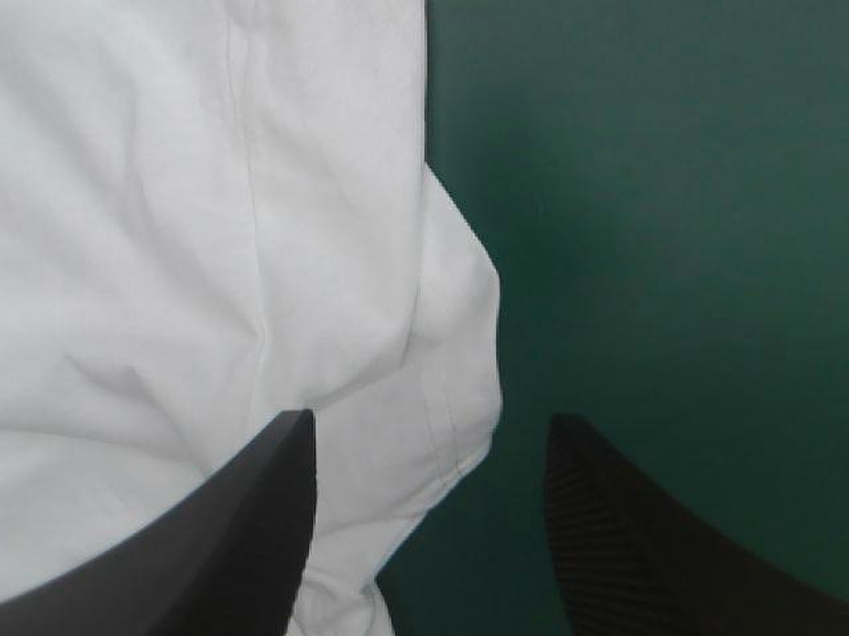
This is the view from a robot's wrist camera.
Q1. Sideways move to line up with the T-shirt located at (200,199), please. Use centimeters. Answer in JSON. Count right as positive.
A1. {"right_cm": -7.4}

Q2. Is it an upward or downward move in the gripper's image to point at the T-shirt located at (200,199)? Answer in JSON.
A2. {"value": "up"}

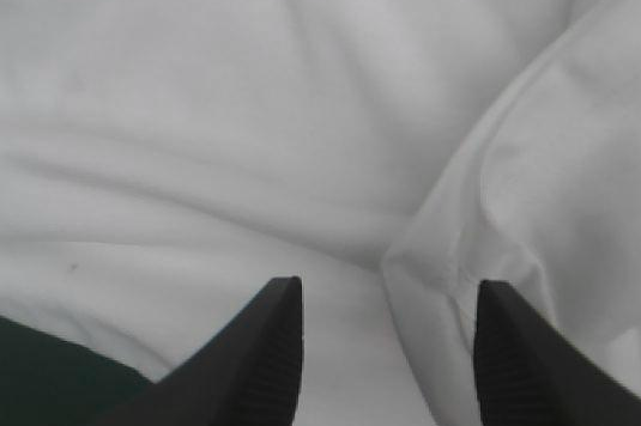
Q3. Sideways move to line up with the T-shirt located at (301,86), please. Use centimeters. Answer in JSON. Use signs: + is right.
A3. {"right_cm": -2.2}

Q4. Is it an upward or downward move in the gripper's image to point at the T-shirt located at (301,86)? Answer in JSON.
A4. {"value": "up"}

